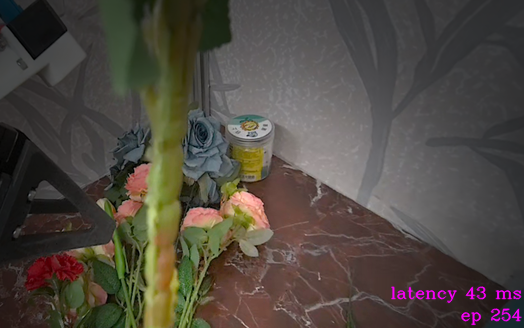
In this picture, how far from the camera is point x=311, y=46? 26 inches
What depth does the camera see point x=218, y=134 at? 23 inches
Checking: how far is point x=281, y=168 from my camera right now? 29 inches
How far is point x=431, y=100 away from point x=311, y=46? 7 inches
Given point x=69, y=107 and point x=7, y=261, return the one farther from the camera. point x=69, y=107
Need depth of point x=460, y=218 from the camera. 24 inches
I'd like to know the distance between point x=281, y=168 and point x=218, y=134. 8 inches
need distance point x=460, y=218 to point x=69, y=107 25 inches
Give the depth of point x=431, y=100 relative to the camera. 23 inches
